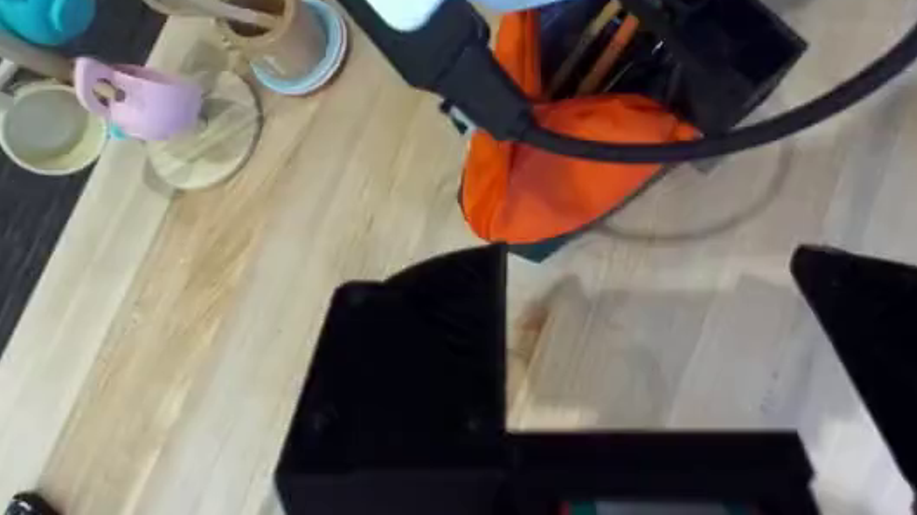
The span of the pink cup at column 153, row 108 from edge to edge is 41 mm.
The estimated depth of the wooden cup at column 283, row 49 from the camera is 445 mm.
